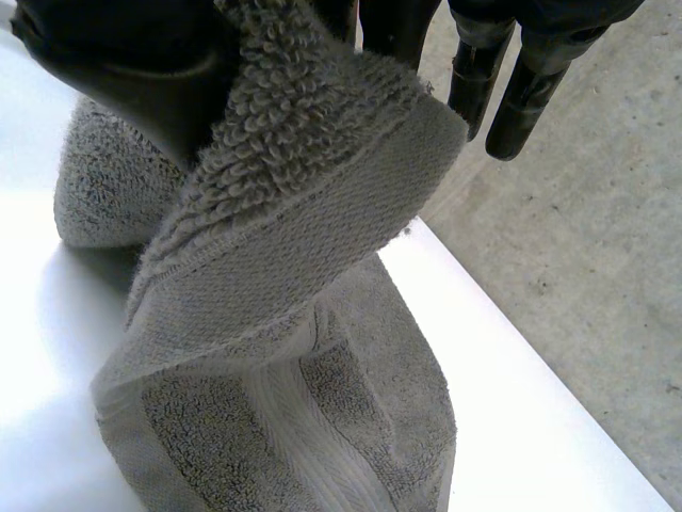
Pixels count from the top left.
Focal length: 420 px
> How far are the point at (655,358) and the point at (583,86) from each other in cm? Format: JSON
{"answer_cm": 39.3}
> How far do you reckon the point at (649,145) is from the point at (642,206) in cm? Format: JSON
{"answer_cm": 8.2}
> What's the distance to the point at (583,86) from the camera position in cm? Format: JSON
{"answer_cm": 60.5}
